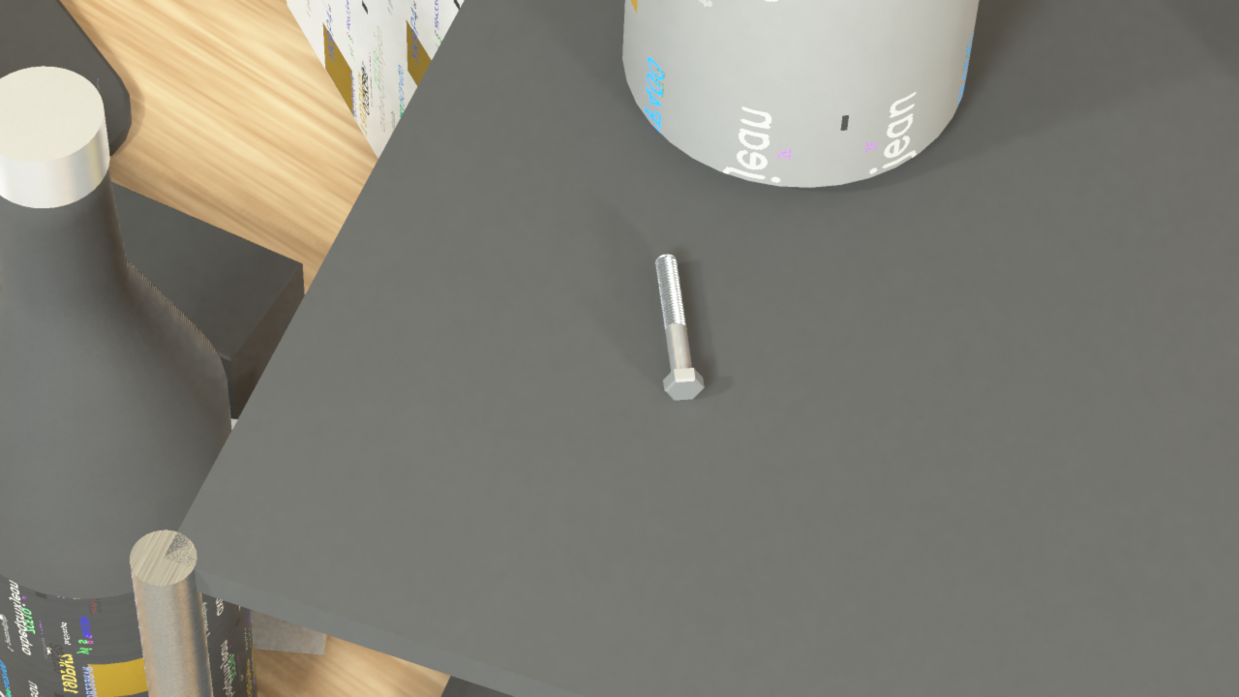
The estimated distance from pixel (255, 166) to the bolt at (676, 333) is 45 centimetres.
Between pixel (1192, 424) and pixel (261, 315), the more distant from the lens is pixel (261, 315).
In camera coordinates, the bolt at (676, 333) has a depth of 79 centimetres.
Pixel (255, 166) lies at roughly 122 centimetres from the camera.
